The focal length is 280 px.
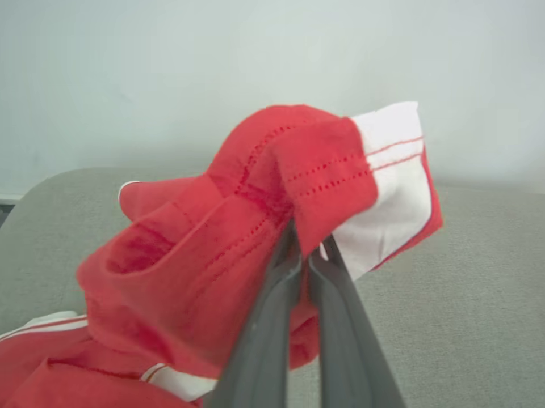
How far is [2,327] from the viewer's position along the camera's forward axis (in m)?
0.262

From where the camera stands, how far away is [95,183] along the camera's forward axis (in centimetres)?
37.0

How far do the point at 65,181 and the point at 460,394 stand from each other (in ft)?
1.658

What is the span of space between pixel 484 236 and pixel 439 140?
20.0cm

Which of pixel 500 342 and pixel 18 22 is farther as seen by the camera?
pixel 18 22

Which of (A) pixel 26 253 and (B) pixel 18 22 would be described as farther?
(B) pixel 18 22

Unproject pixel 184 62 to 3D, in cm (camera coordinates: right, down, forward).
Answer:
(-12.5, -20.2, 40.1)

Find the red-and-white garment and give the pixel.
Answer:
(195, 255)

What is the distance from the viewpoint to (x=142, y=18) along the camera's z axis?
357 mm

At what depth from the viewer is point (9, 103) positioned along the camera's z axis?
0.478 m

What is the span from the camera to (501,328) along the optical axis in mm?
288

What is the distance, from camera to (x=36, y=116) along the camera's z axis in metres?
0.498

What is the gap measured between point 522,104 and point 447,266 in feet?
1.063

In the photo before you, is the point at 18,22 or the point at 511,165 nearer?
the point at 18,22

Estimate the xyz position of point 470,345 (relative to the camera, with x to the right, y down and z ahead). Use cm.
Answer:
(20.8, 15.1, 27.4)

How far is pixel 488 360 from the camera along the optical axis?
26.8cm

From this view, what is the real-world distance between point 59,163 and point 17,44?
10.11 inches

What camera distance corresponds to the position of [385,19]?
0.332 meters
